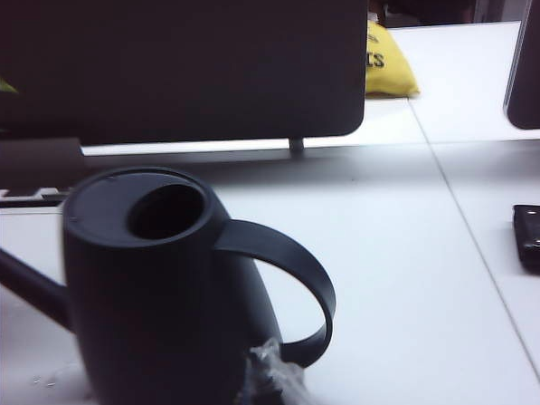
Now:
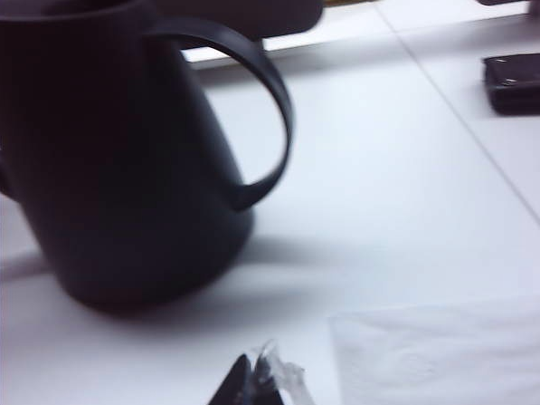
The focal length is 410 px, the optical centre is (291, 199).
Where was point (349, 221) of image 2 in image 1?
[375, 386]
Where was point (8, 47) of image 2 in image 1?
[98, 260]
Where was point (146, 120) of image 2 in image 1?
[206, 322]
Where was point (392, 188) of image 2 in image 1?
[418, 350]
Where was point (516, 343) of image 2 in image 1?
out of view
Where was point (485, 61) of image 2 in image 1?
[515, 207]
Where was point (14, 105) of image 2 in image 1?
[94, 302]
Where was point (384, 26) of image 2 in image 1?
[419, 134]
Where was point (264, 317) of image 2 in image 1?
out of view
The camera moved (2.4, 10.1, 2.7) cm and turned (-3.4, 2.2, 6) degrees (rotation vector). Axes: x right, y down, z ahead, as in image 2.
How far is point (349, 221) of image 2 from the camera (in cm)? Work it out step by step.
Match in image 1: (375, 386)
Lens distortion: small
Without the rotation = (375, 386) rotated by (3.4, -2.2, -6) degrees = (374, 347)
Parallax in y = 347 - 221 = 126 px
Pixels from centre = 347 - 199 = 148 px
Depth = (focal length * move down - pixels from centre * move ahead) / parallax = (410 * 10.1 - 148 * 2.7) / 126 = (4141 - 399.6) / 126 = 3741.4 / 126 = 29.7 cm
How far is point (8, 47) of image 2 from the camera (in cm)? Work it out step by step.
Match in image 1: (98, 260)
Lens distortion: small
Without the rotation = (98, 260) rotated by (3.4, -2.2, -6) degrees = (86, 257)
Parallax in y = 257 - 47 = 210 px
Pixels from centre = 257 - 199 = 58 px
Depth = (focal length * move down - pixels from centre * move ahead) / parallax = (410 * 10.1 - 58 * 2.7) / 210 = (4141 - 156.6) / 210 = 3984.4 / 210 = 19.0 cm
